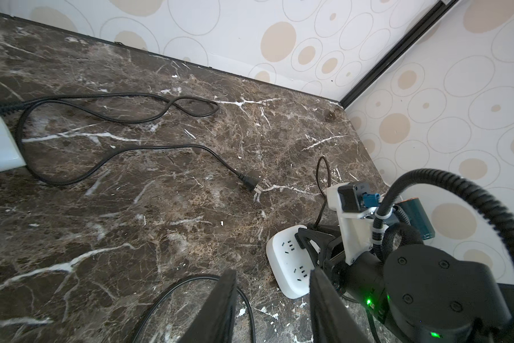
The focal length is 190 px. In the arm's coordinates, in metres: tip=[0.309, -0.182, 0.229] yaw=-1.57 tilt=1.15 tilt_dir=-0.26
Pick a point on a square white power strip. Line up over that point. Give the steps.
Square white power strip: pixel (292, 266)
Where the gripper would land: (188, 302)
Gap right in the image ≈ 0.143 m
Gap up in the image ≈ 0.048 m
Image right, in the arm's axes = (cos(yaw), sin(yaw)) = (cos(-1.57), sin(-1.57)) = (0.001, -1.000)
Image up, in the arm's axes = (-sin(yaw), cos(yaw)) = (1.000, 0.001)
Move = gap right * image right + gap up * image up = 0.143 * (0.001, -1.000) + 0.048 * (1.000, 0.001) = (0.048, -0.143) m
Goal = tip + move = (0.309, -0.182) + (0.048, -0.143) = (0.357, -0.325) m
Distance to move = sqrt(0.048^2 + (-0.143)^2) = 0.151 m
Lined up to begin with (within 0.02 m)? 0.151 >= 0.02, so no
